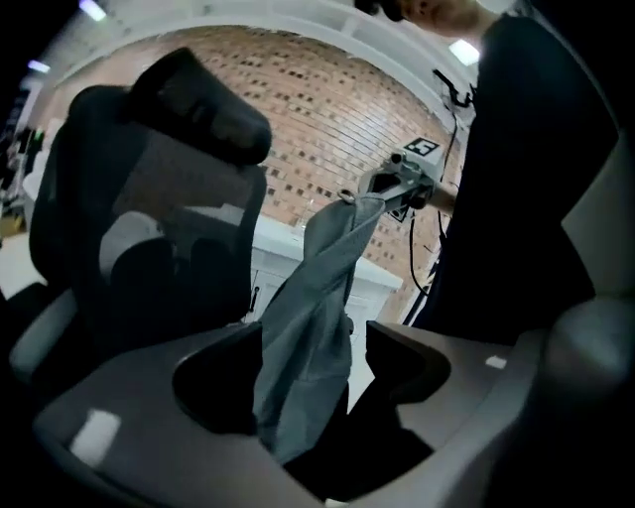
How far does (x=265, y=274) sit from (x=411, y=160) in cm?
57.8

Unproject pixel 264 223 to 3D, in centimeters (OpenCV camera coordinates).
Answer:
(-26.8, -14.5, 73.3)

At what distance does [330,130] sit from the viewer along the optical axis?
34.30 inches

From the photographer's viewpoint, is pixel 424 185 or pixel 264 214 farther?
pixel 264 214

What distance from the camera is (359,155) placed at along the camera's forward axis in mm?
957

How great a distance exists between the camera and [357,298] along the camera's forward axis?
800 mm

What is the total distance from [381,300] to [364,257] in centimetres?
41.5

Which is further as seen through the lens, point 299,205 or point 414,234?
point 414,234

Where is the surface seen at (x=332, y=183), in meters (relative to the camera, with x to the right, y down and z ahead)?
(0.109, -0.478, 0.977)

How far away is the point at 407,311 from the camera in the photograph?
1.543 metres

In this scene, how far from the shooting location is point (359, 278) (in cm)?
76.1

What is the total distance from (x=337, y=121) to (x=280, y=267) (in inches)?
42.14

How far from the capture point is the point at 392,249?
1.244 metres

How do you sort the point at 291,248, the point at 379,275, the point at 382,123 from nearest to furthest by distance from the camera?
the point at 291,248 → the point at 379,275 → the point at 382,123

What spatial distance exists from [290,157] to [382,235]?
91.9 centimetres

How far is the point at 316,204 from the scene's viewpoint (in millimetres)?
993

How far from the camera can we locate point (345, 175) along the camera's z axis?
97.9cm

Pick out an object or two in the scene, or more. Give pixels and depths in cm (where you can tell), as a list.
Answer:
- low white cabinet [287,242]: 55.3 cm
- grey garment [323,268]
- red brick wall [327,109]
